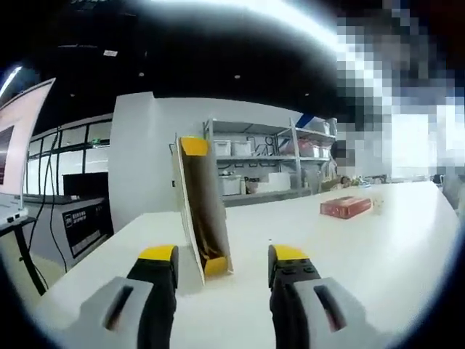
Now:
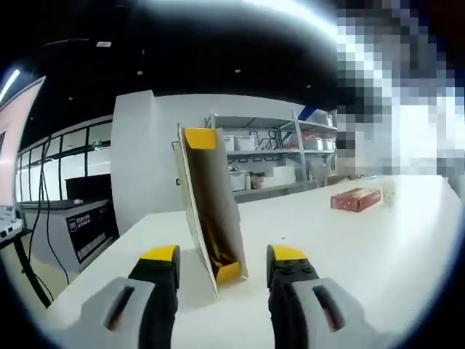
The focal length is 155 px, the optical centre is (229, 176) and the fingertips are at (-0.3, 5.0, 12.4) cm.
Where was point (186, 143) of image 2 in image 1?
[182, 150]
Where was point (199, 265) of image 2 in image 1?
[190, 259]
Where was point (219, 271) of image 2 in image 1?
[207, 263]
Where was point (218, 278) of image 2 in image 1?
[206, 270]
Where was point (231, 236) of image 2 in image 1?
[219, 233]
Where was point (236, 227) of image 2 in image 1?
[223, 223]
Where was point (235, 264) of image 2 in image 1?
[221, 258]
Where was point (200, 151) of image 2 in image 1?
[195, 157]
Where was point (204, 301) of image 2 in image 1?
[191, 290]
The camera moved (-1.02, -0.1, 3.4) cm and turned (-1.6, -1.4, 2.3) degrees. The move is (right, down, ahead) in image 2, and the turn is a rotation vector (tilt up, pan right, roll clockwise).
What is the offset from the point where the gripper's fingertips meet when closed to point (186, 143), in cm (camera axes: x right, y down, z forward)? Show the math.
Same point in image 1: (182, 150)
Lens distortion: small
Corrected for the turn = (182, 150) rotated by (1.6, 1.4, -2.3) degrees = (185, 148)
Parallax in y = 148 - 143 = 5 px, too small to triangulate
Depth by eye ≈ 19.0 cm
Right of the camera ≈ -5.5 cm
Down from the camera ≈ -4.3 cm
Offset = (right, down, depth) - fingertips = (-5.5, -4.3, 19.0) - (-0.3, 5.0, 12.4) = (-5.2, -9.3, 6.6) cm
Is that point where the fingertips would close? no
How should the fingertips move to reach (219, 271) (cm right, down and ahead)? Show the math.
Same point in image 1: (207, 263)
Lens distortion: too large to triangulate
Depth by eye ≈ 20.3 cm
Right of the camera ≈ -1.5 cm
Down from the camera ≈ 14.3 cm
Offset = (right, down, depth) - fingertips = (-1.5, 14.3, 20.3) - (-0.3, 5.0, 12.4) = (-1.2, 9.3, 7.9) cm
Is that point where the fingertips would close? no
